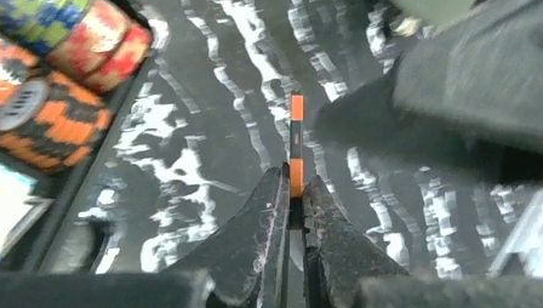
Need depth of the spot at pixel (215,0) from the camera.
Depth: 348 millimetres.
Relative to the camera, is the spot at pixel (424,131) farther off than the spot at pixel (43,300)? (Y/N)
Y
Distance of the spot at pixel (155,121) from the lens?
That's 303 millimetres.
From the camera, how far is the spot at pixel (150,130)?
299 millimetres or so.
